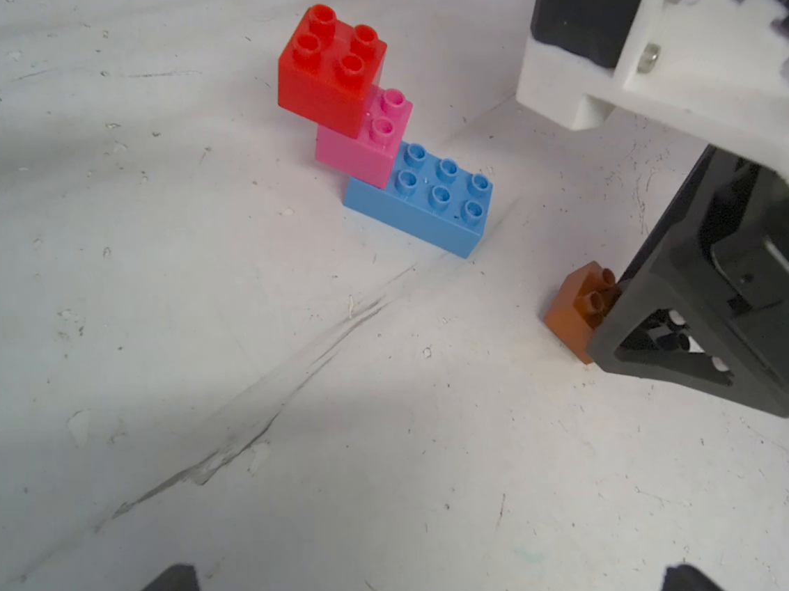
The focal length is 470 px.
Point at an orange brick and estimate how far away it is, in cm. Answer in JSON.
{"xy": [579, 310], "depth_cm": 21.0}
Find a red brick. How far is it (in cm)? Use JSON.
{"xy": [329, 70], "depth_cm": 16.8}
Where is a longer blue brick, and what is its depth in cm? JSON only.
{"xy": [423, 205], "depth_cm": 20.8}
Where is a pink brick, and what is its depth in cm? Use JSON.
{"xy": [365, 138], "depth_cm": 18.5}
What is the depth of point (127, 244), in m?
0.177
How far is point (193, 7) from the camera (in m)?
0.230
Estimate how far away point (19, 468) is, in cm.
14.2
